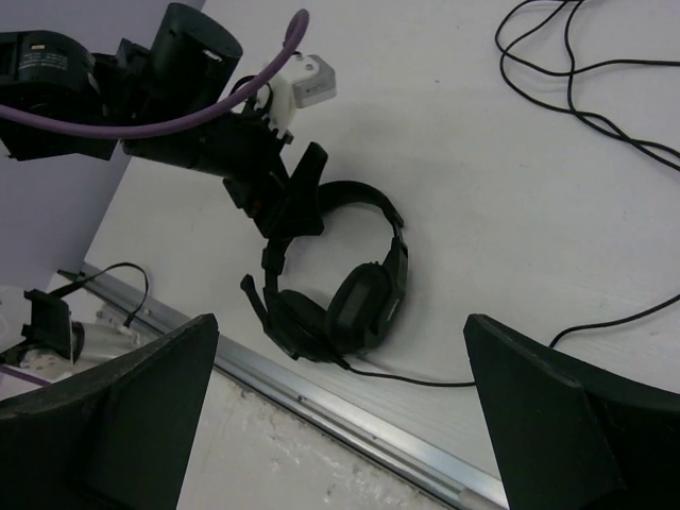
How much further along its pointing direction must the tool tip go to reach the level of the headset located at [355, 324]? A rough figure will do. 0.12 m from the fingertips.
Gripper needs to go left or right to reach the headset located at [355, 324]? It's right for the headset located at [355, 324].
